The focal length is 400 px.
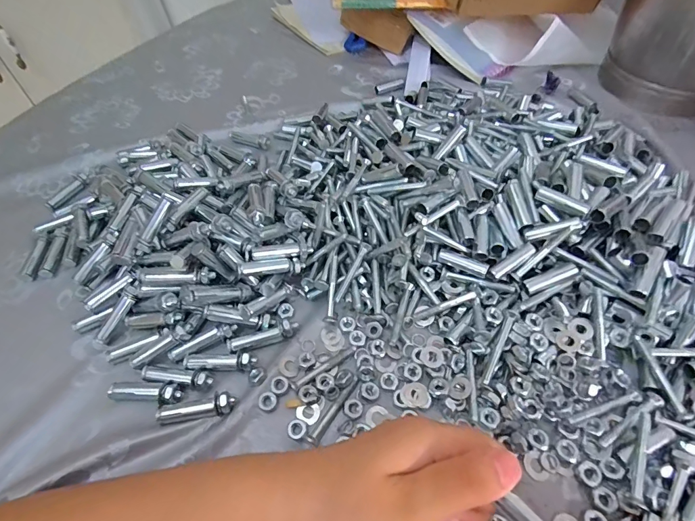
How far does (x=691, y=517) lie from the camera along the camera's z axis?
0.227 m

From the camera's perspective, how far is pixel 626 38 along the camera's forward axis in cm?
47.0

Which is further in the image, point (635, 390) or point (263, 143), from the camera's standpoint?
point (263, 143)

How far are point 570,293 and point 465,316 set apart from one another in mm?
82

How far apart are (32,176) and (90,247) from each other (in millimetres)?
180

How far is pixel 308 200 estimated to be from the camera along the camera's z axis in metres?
0.384

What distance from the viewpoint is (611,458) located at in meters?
0.254

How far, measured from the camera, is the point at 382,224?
353mm

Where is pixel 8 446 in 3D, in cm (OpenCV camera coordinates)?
(-24.0, 13.2, 26.8)

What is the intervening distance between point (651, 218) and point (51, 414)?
1.552 feet

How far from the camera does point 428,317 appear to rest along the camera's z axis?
0.316 meters

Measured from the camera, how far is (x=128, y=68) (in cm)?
59.5

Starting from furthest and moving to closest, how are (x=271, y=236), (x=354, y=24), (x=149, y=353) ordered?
(x=354, y=24) → (x=271, y=236) → (x=149, y=353)

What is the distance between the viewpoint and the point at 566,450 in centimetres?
25.9

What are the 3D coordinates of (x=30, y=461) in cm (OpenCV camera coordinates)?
(-21.7, 13.8, 26.1)

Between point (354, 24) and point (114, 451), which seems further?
point (354, 24)

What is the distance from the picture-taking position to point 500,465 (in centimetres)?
17.6

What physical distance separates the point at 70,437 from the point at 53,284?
0.494ft

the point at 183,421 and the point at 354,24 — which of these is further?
the point at 354,24

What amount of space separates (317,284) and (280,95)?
1.073 feet

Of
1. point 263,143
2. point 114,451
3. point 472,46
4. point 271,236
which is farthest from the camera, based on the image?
point 472,46

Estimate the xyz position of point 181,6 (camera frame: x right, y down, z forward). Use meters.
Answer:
(-0.503, -0.766, 1.170)

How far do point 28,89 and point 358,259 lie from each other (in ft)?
4.018
